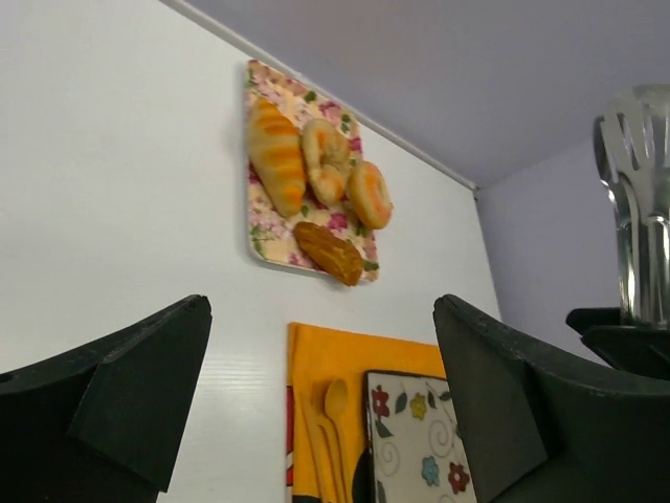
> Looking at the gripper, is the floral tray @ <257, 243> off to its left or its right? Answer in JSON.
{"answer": "left"}
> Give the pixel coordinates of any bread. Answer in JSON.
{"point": [370, 194]}
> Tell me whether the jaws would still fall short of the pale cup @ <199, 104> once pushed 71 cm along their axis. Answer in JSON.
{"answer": null}
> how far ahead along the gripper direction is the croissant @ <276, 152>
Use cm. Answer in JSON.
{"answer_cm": 31.1}
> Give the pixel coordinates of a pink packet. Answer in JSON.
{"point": null}
